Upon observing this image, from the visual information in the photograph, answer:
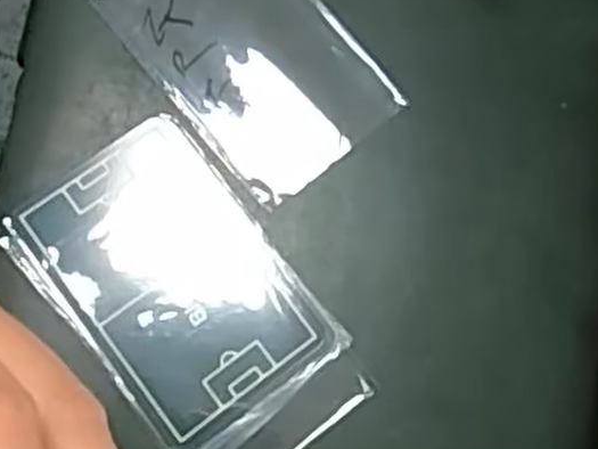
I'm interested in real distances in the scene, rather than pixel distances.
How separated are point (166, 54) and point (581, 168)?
13.4 centimetres

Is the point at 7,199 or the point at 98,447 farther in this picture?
the point at 7,199

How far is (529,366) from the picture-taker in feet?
0.844

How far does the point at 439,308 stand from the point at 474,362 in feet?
0.061

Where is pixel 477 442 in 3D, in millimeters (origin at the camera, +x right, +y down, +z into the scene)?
(51, 62, 250)

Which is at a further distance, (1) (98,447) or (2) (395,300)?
(2) (395,300)

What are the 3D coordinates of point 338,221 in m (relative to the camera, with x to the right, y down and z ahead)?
(0.012, -0.001, 0.265)

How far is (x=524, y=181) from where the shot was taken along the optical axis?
0.271 m

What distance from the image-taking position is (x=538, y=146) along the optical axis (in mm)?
274

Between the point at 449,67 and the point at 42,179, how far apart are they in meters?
0.130

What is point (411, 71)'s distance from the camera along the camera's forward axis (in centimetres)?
27.9

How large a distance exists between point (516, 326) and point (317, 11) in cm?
11.4

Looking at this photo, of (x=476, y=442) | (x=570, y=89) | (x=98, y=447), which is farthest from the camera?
(x=570, y=89)

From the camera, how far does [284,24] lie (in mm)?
275

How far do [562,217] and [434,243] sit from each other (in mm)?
41

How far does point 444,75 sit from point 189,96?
0.081m

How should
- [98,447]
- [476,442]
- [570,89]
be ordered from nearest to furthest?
[98,447], [476,442], [570,89]

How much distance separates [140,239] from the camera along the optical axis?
25.6cm

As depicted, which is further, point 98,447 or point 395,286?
point 395,286

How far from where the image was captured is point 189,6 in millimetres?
276

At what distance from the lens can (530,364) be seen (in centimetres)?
25.7

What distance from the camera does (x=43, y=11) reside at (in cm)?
27.2

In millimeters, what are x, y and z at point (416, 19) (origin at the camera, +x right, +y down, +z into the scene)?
(38, -67, 284)
